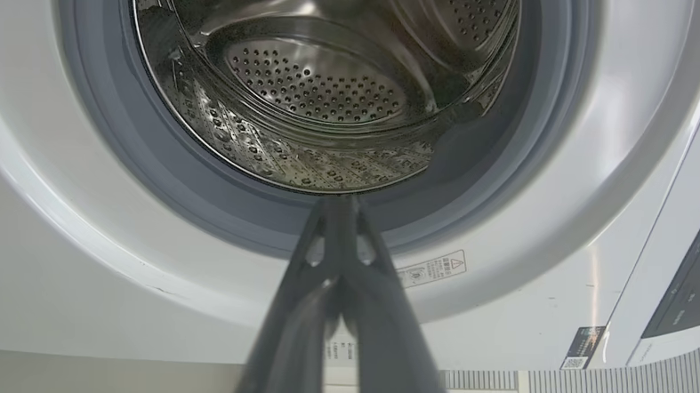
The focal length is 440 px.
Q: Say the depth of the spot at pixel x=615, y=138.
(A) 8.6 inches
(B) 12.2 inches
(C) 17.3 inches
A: (B) 12.2 inches
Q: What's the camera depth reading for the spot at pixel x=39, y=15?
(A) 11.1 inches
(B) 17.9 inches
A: (A) 11.1 inches
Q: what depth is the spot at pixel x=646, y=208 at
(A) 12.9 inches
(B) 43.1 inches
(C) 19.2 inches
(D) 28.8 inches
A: (A) 12.9 inches
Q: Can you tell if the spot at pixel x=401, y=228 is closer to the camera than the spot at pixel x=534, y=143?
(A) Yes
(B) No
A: (B) No
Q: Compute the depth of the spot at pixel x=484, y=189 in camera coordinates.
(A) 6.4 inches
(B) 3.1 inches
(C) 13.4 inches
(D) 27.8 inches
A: (C) 13.4 inches
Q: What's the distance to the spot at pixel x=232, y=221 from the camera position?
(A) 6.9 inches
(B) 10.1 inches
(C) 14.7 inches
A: (C) 14.7 inches
